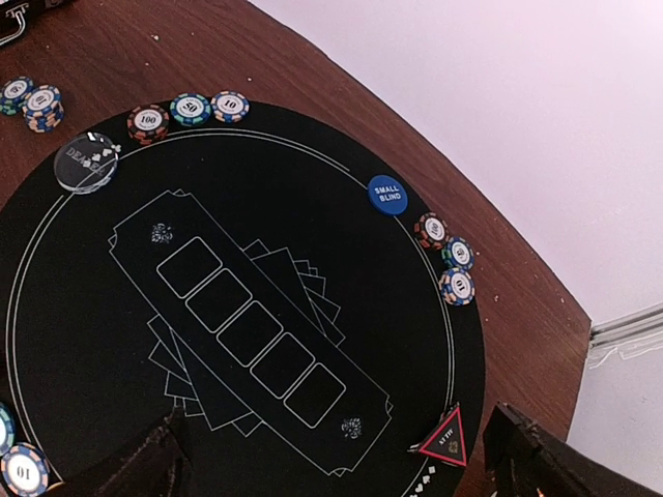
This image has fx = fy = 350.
As seen in the photo, which lies farther from the camera: the spot at pixel column 90, row 364 or the spot at pixel column 557, row 251? Tell me briefly.
Answer:
Looks like the spot at pixel column 557, row 251.
Distance of the spot at pixel column 286, row 422 relative to the spot at pixel column 474, row 397? Answer in a sentence.
Answer:
They're about 7.7 in apart.
Figure out whether the spot at pixel column 639, row 260 or the spot at pixel column 286, row 422 is nearer the camera. Answer in a sentence.
Answer:
The spot at pixel column 286, row 422 is nearer.
What is the depth value of the spot at pixel column 474, row 397? Answer in a sentence.
Answer:
I'd say 12.5 in.
Between the spot at pixel column 639, row 260 and the spot at pixel column 90, row 364, how far is it? Tell me briefly.
Answer:
Looks like 25.2 in.
Compute the depth of the spot at pixel column 270, row 302 in camera coordinates. Answer in a sentence.
Answer:
It's 10.9 in away.
Estimate the true distance between the spot at pixel column 574, row 164 and the spot at pixel column 557, row 251. Tell me briefly.
Answer:
~5.7 in
